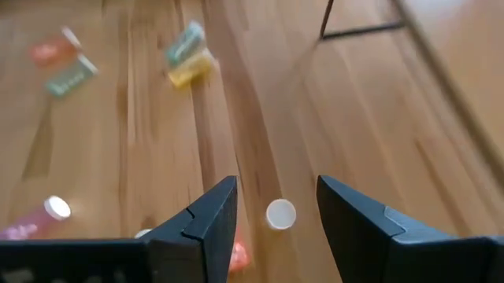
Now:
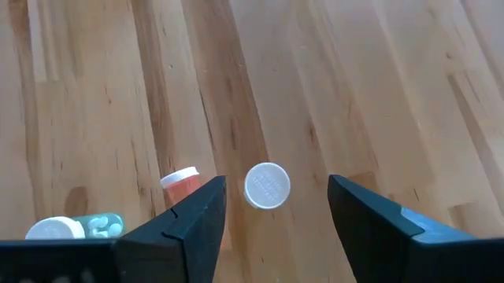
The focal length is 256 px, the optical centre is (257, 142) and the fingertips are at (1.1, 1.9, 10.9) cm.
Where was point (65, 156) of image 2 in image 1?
[143, 194]
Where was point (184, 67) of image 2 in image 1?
[225, 137]
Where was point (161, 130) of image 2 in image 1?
[207, 178]
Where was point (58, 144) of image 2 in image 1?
[139, 185]
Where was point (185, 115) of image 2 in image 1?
[224, 169]
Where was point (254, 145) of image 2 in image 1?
[272, 188]
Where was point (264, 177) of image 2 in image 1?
[279, 206]
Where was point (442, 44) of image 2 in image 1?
[408, 119]
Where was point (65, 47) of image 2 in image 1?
[148, 124]
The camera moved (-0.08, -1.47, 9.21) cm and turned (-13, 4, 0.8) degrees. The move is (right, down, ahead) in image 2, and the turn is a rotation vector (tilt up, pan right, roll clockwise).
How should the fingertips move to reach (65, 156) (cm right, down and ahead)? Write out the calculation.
In image 1: (143, 194)
Lens distortion: small
Corrected for the turn = (143, 194) rotated by (13, -4, -0.8) degrees = (124, 138)
Parallax in x = 124 - 65 = 59 px
Pixels from centre = 124 - 257 = -133 px
Depth = (focal length × move right - pixels from centre × move ahead) / parallax = (256 × (-0.08) - (-133) × 9.21) / 59 = (-20.48 - (-1224.93)) / 59 = 1204.45 / 59 = 20.4 cm
Right of the camera ≈ -15.5 cm
Down from the camera ≈ 1.2 cm
Offset = (right, down, depth) - fingertips = (-15.5, 1.2, 20.4) - (1.1, 1.9, 10.9) = (-16.6, -0.7, 9.5) cm
If I closed now, would that point be between the fingertips? no
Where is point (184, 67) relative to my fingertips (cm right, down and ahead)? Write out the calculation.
In image 1: (225, 137)
Lens distortion: small
Corrected for the turn = (225, 137) rotated by (13, -4, -0.8) degrees = (205, 78)
Parallax in x = 205 - 184 = 21 px
Pixels from centre = 205 - 257 = -52 px
Depth = (focal length × move right - pixels from centre × move ahead) / parallax = (256 × (-0.08) - (-52) × 9.21) / 21 = (-20.48 - (-478.92)) / 21 = 458.44 / 21 = 21.8 cm
Right of the camera = (x - centre x) × depth / focal length = (184 - 257) × 21.8 / 256 = -6.2 cm
Down from the camera = (y - centre y) × depth / focal length = (67 - 142) × 21.8 / 256 = -6.4 cm
Offset = (right, down, depth) - fingertips = (-6.2, -6.4, 21.8) - (1.1, 1.9, 10.9) = (-7.3, -8.3, 10.9) cm
If I closed now, would that point be between the fingertips? no
